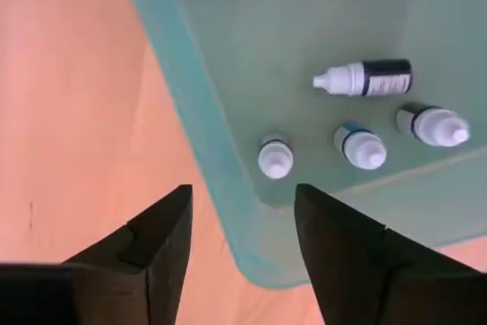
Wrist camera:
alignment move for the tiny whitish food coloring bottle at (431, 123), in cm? 9.1 cm right / 1.2 cm up
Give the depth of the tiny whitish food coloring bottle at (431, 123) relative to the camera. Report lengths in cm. about 15.3 cm
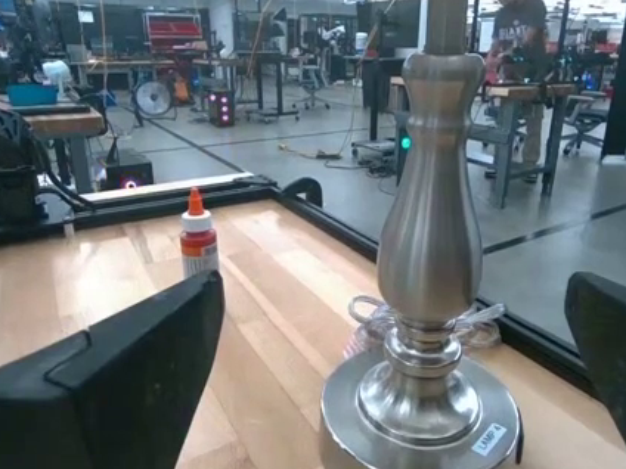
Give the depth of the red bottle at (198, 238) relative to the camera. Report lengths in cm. about 46.5 cm
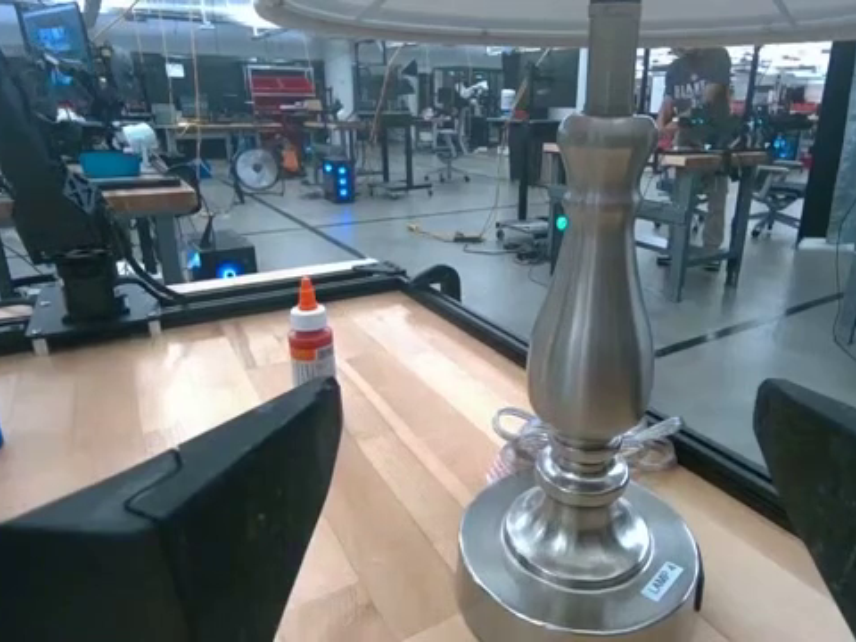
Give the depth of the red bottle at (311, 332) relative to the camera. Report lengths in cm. about 45.5 cm
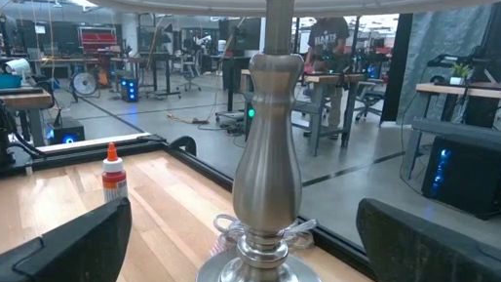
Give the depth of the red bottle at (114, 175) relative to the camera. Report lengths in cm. about 45.5 cm
